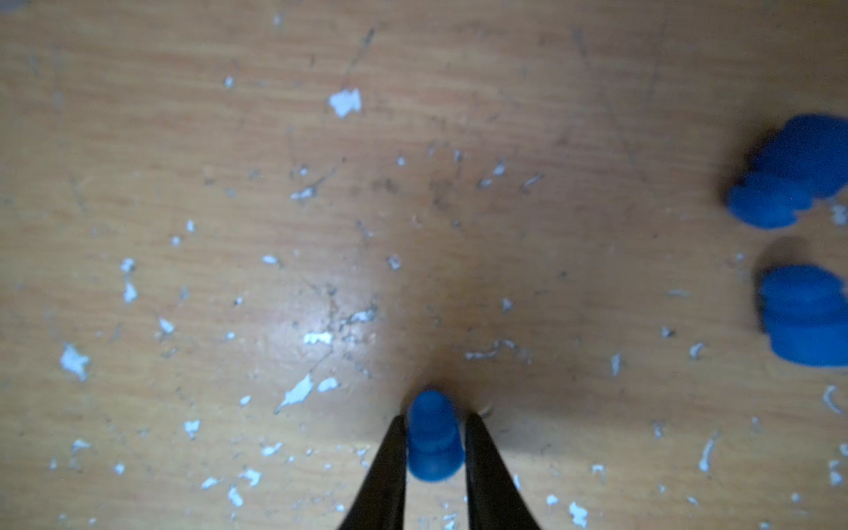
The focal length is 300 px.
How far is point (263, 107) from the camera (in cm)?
7.3
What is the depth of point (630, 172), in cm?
7.3
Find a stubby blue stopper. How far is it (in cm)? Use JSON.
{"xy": [437, 455], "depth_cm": 8.2}
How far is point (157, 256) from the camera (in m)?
0.085
